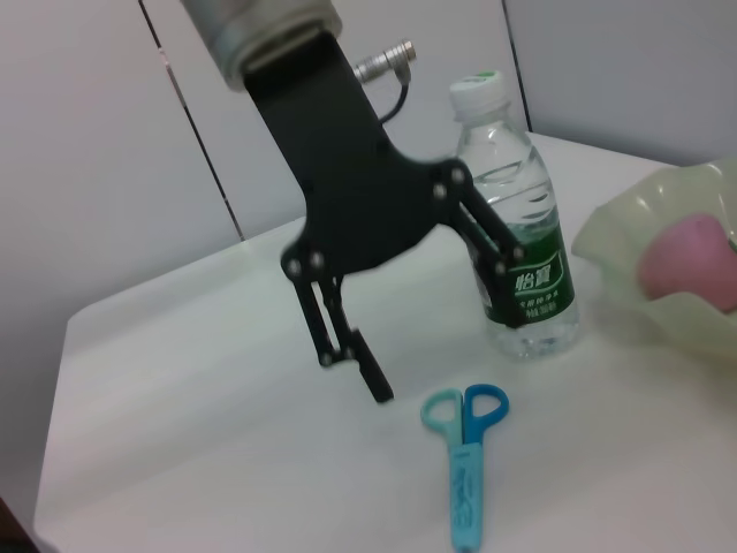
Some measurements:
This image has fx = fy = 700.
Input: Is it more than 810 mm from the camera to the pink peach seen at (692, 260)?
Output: Nope.
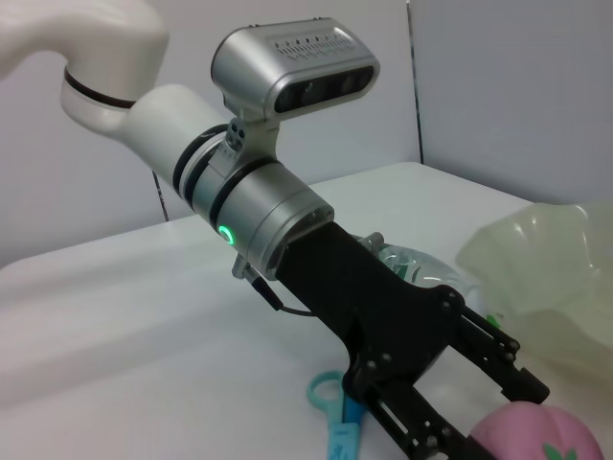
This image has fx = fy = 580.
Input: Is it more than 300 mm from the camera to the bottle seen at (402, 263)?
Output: Yep.
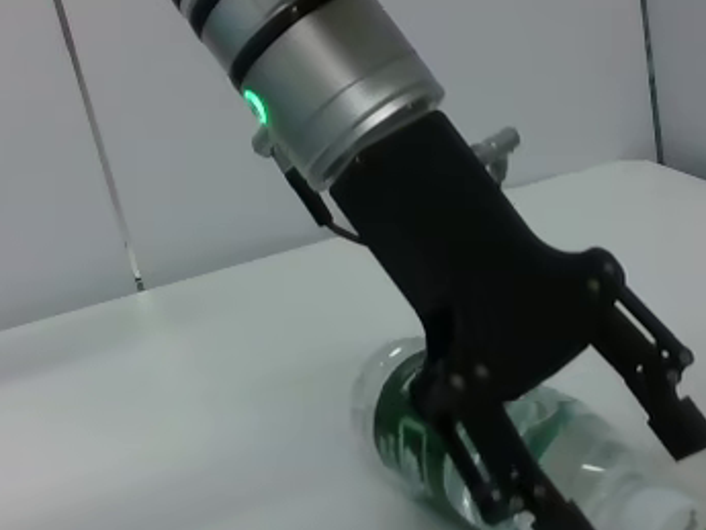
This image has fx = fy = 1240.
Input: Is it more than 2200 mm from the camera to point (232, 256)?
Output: Nope.
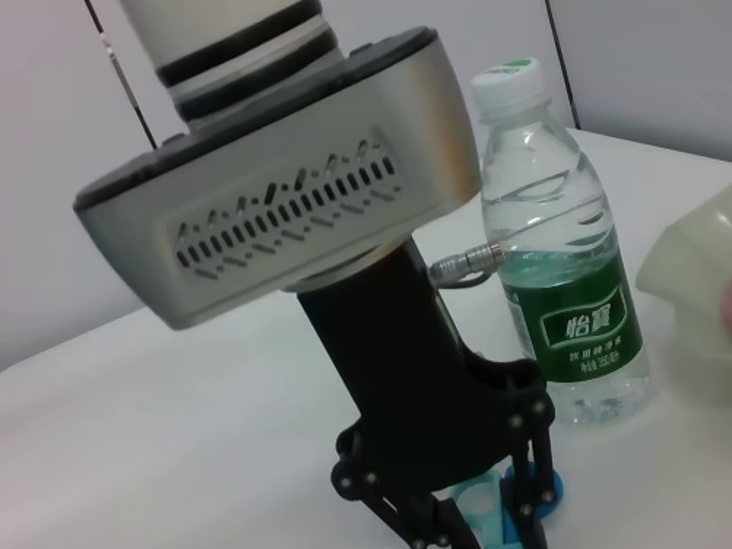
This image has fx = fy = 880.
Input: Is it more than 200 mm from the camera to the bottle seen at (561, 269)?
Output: Yep.
